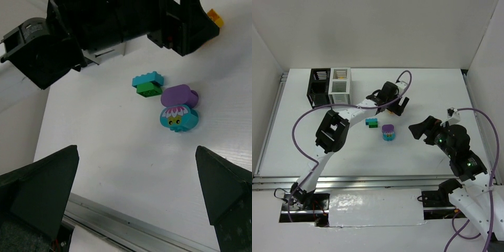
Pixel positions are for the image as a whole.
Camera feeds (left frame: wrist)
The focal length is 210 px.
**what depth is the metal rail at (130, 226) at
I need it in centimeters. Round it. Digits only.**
42

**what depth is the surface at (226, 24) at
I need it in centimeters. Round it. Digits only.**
36

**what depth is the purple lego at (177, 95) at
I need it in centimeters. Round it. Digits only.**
36

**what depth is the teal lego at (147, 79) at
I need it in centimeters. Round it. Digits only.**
43

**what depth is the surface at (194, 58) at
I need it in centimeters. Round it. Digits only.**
39

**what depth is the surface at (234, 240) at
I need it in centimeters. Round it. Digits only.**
8

